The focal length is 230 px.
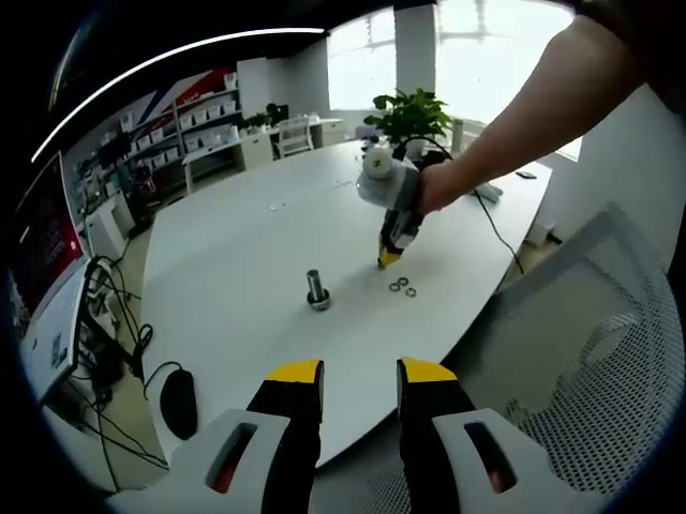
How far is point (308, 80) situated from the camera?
3.635 meters

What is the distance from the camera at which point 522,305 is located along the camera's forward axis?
0.931ft

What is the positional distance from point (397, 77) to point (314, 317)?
3.040 meters

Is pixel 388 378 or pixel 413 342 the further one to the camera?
pixel 413 342

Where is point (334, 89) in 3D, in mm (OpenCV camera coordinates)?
(-422, -3163, 3325)

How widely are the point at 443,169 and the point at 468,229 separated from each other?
31.0 centimetres

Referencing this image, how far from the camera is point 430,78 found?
1889 millimetres

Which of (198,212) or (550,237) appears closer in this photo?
(198,212)

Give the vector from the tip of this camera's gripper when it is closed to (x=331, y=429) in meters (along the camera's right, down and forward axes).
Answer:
(-0.028, 0.151, 0.090)

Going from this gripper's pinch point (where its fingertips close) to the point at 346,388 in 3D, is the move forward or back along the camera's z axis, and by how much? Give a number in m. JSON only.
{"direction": "forward", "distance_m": 0.134}

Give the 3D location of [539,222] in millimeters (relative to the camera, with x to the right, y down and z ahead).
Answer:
(1741, -365, 1642)

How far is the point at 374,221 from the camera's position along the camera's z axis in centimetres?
55.9

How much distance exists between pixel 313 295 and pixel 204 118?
215.14 inches

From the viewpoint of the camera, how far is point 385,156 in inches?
9.98

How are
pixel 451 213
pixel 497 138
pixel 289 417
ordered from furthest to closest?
pixel 451 213 > pixel 497 138 > pixel 289 417

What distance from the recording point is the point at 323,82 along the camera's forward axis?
3.421 metres

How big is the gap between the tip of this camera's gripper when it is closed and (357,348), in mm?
193

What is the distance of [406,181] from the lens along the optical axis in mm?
272

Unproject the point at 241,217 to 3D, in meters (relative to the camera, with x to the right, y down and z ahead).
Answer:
(-0.352, -0.129, 0.618)

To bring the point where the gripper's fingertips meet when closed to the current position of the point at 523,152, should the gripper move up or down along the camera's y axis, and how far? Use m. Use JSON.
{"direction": "up", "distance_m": 0.179}

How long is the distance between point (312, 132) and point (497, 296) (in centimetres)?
349.1

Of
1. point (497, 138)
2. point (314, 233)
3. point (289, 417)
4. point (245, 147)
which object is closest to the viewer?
point (289, 417)

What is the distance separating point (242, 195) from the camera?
768 millimetres

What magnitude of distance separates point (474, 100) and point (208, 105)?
5081 millimetres

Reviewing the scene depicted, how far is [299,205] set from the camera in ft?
2.143

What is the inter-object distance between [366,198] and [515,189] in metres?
0.850

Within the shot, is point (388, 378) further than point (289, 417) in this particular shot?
Yes
